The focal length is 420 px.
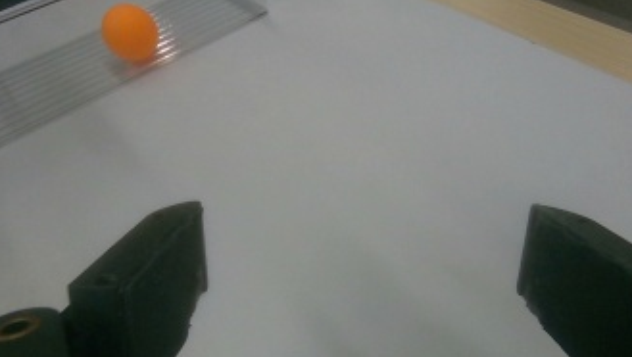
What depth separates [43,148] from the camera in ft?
0.939

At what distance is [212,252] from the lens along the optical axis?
0.223 meters

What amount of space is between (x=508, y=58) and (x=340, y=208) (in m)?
0.181

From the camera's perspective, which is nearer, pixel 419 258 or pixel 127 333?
pixel 127 333

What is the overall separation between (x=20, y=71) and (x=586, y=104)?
0.426 meters

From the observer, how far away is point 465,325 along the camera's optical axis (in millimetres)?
188

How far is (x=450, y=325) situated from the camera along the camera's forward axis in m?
0.188

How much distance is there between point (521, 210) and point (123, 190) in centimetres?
23.2

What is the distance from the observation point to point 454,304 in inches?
7.66

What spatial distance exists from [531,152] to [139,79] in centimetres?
28.3

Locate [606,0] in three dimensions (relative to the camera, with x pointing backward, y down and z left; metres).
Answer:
(-1.480, -0.632, -1.031)

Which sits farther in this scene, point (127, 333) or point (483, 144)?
point (483, 144)

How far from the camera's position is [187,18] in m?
0.375

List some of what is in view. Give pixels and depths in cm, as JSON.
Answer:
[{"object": "ball", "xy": [129, 31], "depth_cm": 31.7}]

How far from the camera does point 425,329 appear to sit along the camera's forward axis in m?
0.188

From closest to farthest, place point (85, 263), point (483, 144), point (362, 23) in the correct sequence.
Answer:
1. point (85, 263)
2. point (483, 144)
3. point (362, 23)

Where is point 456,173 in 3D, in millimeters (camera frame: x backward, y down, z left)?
(-244, -3, -82)

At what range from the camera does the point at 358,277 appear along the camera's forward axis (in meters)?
0.207
